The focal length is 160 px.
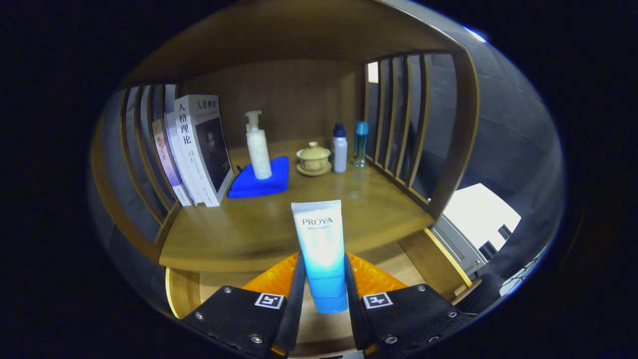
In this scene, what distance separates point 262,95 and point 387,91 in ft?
1.046

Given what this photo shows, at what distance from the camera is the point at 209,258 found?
0.187 m

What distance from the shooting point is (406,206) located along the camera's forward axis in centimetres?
29.3

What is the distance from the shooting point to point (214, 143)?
11.86 inches

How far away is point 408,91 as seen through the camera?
9.57 inches

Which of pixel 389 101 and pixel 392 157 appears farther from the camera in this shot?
pixel 392 157

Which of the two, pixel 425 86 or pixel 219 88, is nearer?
pixel 425 86

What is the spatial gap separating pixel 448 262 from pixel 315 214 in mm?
262

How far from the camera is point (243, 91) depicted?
317 millimetres

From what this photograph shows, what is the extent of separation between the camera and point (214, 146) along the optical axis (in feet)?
0.980

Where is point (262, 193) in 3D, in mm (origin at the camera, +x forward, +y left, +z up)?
(334, 131, -19)

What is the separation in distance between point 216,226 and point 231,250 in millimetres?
74

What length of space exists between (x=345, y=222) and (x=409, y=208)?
0.444 feet

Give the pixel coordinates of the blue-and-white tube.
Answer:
(321, 252)

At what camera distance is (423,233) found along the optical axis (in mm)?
257

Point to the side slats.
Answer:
[404,119]

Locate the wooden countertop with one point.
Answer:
(239, 229)

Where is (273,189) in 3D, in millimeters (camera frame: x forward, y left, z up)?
(338, 107, -8)

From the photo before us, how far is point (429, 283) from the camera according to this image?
0.221 metres

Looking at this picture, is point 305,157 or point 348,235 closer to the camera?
point 348,235
